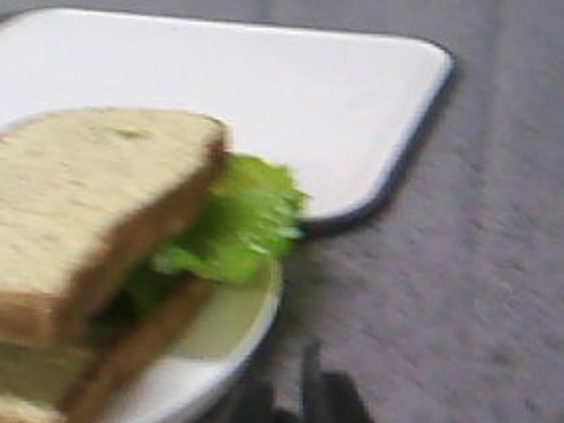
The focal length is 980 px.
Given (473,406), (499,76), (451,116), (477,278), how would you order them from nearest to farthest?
(473,406), (477,278), (451,116), (499,76)

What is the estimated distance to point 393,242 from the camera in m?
0.419

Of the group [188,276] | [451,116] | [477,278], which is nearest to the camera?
[188,276]

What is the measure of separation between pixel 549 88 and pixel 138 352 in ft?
1.048

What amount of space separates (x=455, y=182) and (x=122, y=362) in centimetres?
20.2

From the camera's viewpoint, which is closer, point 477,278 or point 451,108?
point 477,278

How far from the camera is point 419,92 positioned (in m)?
0.541

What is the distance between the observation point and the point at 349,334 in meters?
0.365

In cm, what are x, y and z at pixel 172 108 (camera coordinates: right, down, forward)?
(-6.0, -5.6, 53.5)

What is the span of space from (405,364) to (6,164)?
0.535 feet

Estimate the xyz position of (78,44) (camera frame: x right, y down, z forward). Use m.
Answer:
(-0.130, -0.107, 0.626)

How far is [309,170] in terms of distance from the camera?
0.464m

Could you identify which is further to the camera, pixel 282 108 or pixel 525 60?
pixel 525 60

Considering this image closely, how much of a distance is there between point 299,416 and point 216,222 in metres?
0.251

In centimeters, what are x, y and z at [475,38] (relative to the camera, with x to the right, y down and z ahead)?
(12.4, -11.1, 62.7)

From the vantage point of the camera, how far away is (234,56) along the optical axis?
59.6 cm

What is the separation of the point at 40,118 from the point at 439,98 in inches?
9.17

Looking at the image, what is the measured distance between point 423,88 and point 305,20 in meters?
0.152

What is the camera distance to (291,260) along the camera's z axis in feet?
1.341

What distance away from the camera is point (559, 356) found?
0.350 metres

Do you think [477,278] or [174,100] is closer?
[477,278]

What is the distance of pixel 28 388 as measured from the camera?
308mm

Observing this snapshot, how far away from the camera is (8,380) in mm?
313
